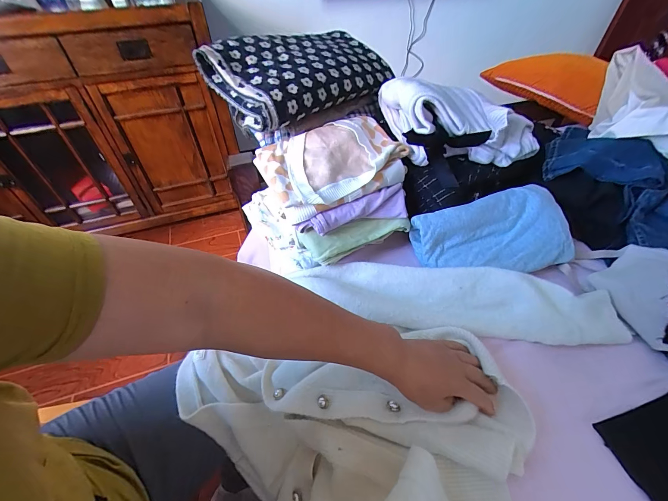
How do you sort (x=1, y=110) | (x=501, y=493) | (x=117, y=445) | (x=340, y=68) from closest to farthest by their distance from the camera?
(x=501, y=493), (x=117, y=445), (x=340, y=68), (x=1, y=110)

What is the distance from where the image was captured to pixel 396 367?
322 mm

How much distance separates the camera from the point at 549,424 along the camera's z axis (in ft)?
1.298

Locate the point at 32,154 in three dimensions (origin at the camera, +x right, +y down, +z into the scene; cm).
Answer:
(-109.0, -34.5, 111.1)

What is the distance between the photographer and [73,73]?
40.04 inches

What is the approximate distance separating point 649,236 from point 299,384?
0.649m

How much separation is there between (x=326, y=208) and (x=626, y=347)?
0.482 meters

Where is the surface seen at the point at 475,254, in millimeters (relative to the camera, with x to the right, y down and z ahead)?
(239, 7, 520)

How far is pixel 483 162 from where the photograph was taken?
55.3 centimetres

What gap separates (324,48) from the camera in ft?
1.985

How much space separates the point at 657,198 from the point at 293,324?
27.27 inches

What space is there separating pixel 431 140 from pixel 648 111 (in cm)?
41.3

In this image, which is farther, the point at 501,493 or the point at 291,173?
the point at 291,173

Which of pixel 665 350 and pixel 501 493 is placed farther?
pixel 665 350

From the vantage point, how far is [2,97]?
0.986 meters

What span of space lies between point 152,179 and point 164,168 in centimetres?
7.3

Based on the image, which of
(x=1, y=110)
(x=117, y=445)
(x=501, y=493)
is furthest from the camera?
(x=1, y=110)

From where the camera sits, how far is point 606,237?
22.92 inches

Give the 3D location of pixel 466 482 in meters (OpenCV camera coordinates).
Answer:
(0.146, 0.255, 0.339)

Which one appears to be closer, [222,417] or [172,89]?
[222,417]

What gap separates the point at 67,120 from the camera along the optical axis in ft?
3.570

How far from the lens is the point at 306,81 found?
507 millimetres

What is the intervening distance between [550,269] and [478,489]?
1.245 feet
